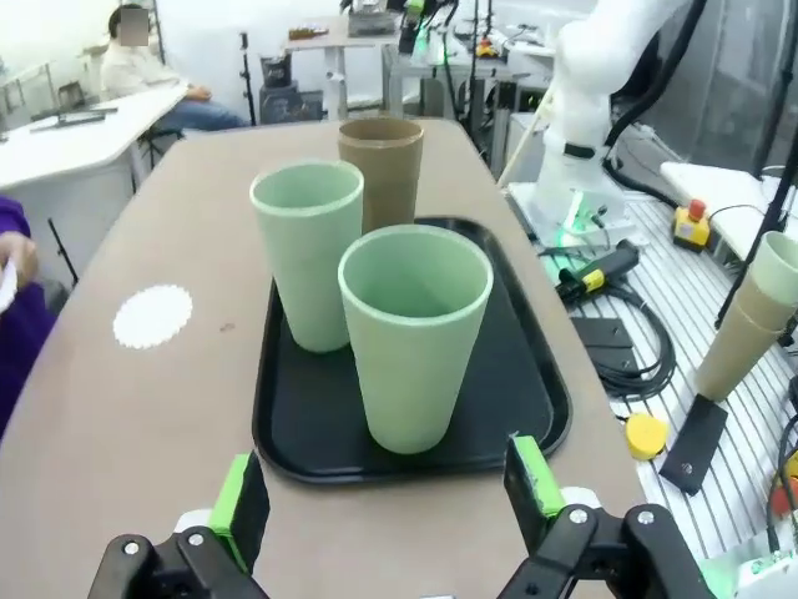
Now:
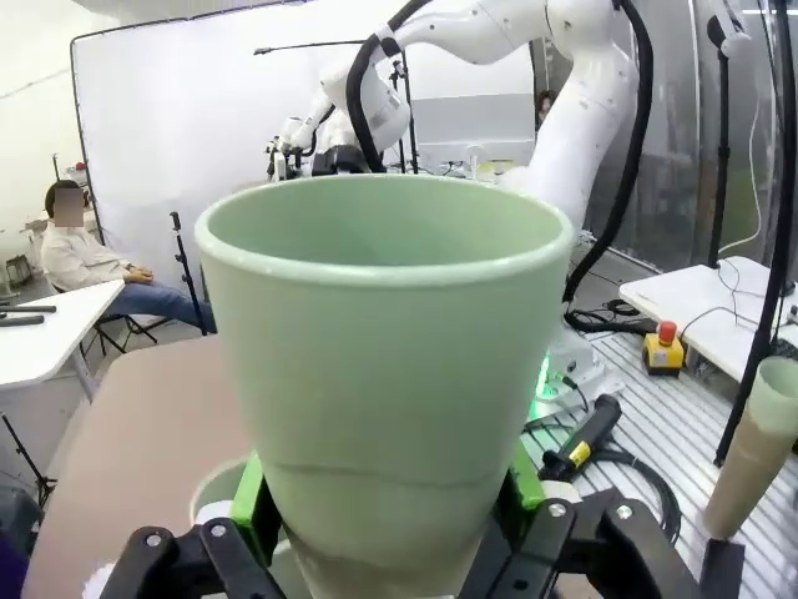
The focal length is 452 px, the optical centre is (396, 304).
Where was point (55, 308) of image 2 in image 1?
[116, 109]
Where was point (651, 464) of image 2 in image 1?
[657, 313]
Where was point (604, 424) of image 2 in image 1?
[620, 263]
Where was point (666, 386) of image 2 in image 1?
[687, 257]
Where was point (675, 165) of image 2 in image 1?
[750, 92]
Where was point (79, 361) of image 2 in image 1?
[135, 155]
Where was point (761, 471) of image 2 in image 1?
[754, 334]
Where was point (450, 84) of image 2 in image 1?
out of view
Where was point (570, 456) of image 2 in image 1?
[584, 278]
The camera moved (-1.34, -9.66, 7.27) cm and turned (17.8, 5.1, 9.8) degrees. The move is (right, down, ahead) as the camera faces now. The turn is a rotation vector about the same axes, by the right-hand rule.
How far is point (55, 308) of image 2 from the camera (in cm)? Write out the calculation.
Same point in image 1: (116, 109)
Lens distortion: too large to triangulate
Depth by eye ≈ 106.7 cm
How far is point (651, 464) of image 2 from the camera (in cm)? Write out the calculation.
Same point in image 1: (657, 313)
Lens distortion: too large to triangulate
Depth by eye ≈ 60.4 cm
